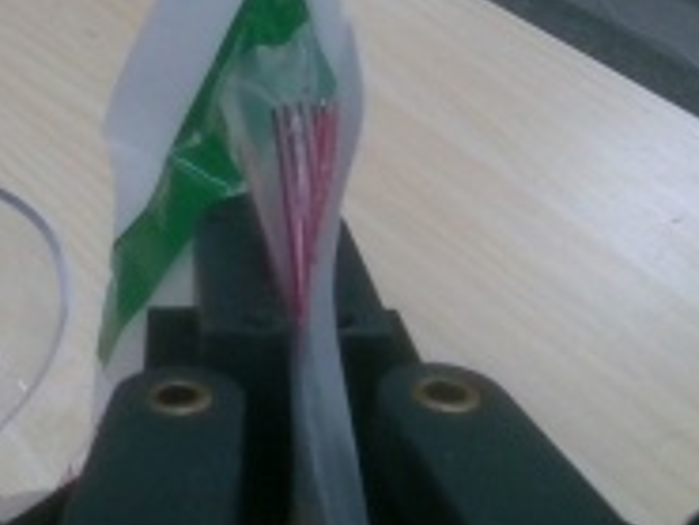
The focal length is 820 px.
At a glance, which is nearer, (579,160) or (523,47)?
(579,160)

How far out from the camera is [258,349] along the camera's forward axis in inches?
3.20

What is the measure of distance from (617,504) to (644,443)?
1.15 inches

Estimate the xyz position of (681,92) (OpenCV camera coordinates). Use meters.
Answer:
(0.558, -0.296, 1.531)

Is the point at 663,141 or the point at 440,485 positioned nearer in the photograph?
the point at 440,485

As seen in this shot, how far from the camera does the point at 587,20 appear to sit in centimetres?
161.6

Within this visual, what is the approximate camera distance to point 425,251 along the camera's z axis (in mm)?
374

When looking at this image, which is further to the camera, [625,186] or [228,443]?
[625,186]

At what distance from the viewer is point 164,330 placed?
3.44 inches

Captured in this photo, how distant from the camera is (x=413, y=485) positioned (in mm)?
66

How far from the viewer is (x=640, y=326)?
0.374 m

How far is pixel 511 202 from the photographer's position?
40.2 cm

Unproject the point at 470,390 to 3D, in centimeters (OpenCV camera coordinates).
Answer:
(1.0, 1.1, 7.6)

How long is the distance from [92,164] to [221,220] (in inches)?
10.94

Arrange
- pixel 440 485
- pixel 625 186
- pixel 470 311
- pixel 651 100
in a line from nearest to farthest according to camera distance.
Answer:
pixel 440 485, pixel 470 311, pixel 625 186, pixel 651 100

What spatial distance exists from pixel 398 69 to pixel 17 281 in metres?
0.232

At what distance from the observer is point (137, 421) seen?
67mm

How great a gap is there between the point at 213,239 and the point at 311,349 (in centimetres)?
2.3

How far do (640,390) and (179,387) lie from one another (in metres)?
0.310

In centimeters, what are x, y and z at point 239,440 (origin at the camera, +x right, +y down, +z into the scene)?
(-0.9, 1.4, 6.6)

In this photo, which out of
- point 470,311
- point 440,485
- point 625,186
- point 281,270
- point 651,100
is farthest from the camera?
point 651,100

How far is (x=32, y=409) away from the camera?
0.949ft
